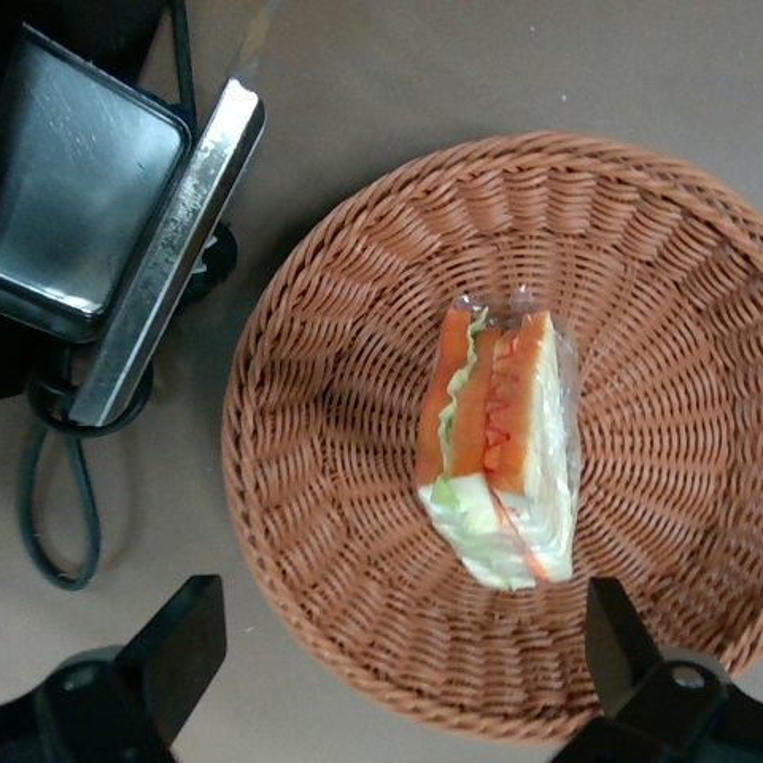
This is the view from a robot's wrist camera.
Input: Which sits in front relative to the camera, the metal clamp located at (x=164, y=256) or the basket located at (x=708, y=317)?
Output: metal clamp
